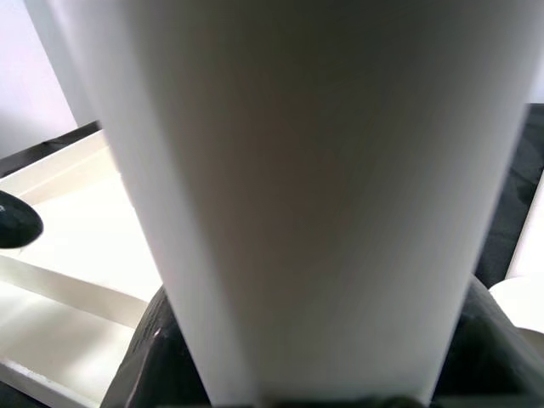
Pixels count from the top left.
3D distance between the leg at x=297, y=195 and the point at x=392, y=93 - 1.7cm
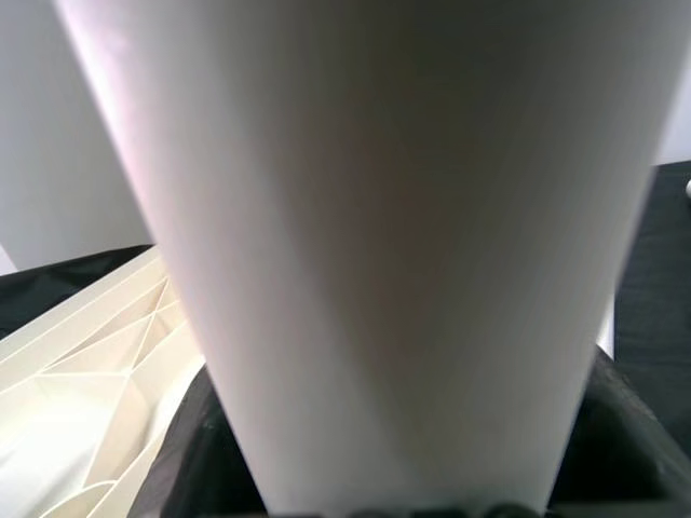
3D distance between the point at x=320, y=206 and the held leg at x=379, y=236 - 0.6cm
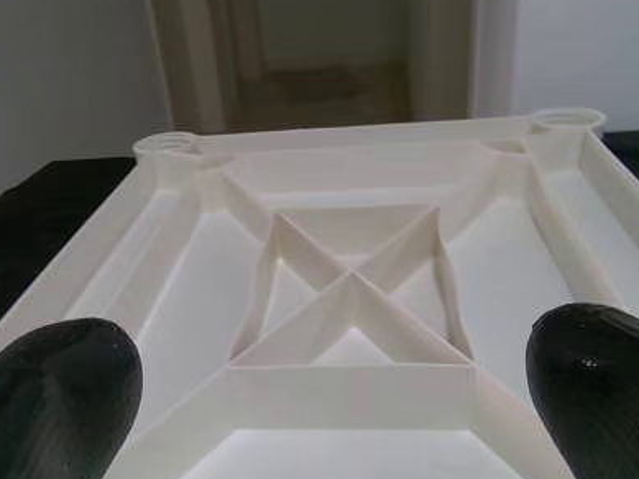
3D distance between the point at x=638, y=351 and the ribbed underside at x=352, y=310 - 23.1cm
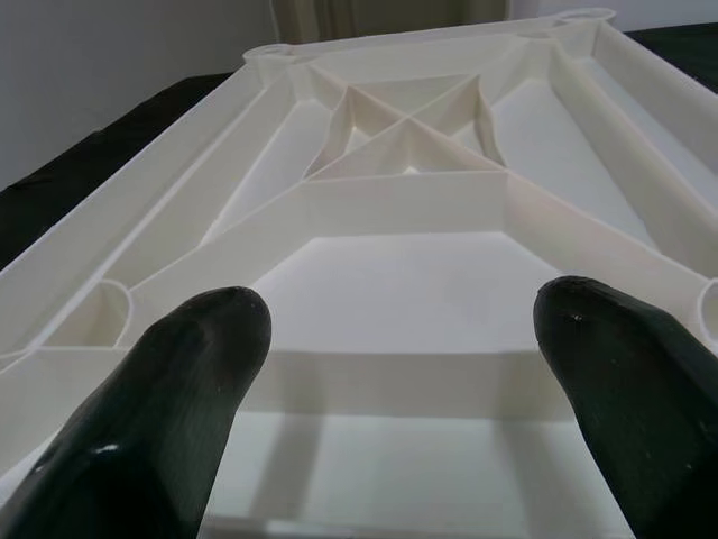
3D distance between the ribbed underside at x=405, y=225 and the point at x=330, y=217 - 3.6cm
